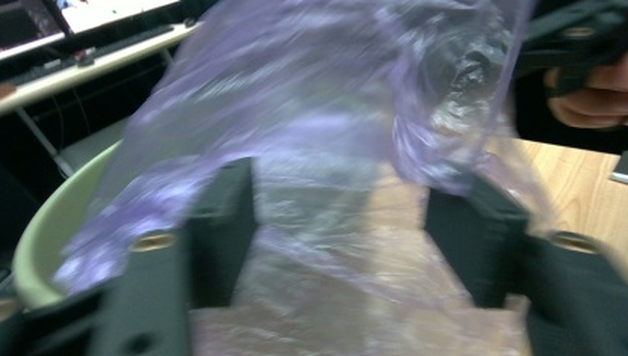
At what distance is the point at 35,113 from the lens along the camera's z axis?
1.55 m

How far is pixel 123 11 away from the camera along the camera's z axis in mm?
1688

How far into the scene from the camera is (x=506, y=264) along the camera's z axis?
72 mm

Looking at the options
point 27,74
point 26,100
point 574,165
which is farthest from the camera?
point 27,74

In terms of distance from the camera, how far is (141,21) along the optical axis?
5.871ft

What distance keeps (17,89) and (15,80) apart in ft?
0.37

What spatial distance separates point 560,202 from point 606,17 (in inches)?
10.94

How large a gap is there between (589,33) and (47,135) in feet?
6.84

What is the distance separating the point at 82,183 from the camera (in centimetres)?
23.2

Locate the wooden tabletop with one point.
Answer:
(592, 178)

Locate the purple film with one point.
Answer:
(320, 133)

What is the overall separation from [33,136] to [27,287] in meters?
1.85

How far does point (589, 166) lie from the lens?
1.280 ft

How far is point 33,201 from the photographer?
1.40m

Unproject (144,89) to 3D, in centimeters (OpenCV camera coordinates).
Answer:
(-102.9, -53.5, 198.2)

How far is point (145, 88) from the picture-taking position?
1990 millimetres

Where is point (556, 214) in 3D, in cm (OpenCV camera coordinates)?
(25.9, 4.0, 34.6)

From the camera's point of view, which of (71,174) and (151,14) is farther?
(151,14)
